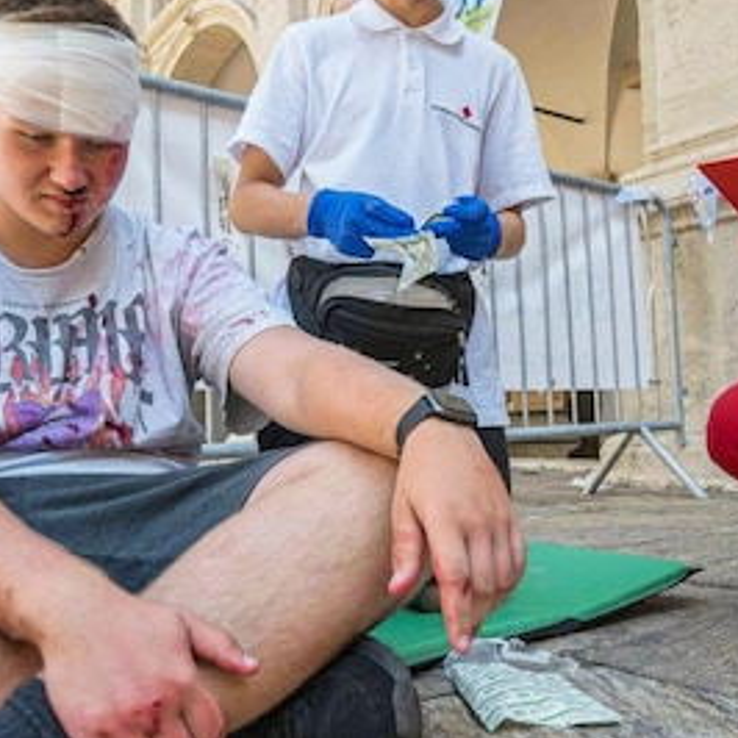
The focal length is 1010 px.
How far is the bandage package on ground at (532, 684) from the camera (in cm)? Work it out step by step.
Edge pixels: (444, 662), (620, 720)
Actual span ≈ 26.1 cm
Span in the image = √((620 - 444)² + (720 - 662)²) = 185 px
Distance = focal length × actual span / span in the image = 1010 × 26.1 / 185 = 142.5 cm
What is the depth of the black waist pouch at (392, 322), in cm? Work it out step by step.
Edge pixels: (286, 298), (473, 323)
Actual span ≈ 32.7 cm
Span in the image = √((473 - 286)² + (323 - 298)²) = 189 px
Distance = focal length × actual span / span in the image = 1010 × 32.7 / 189 = 174.7 cm
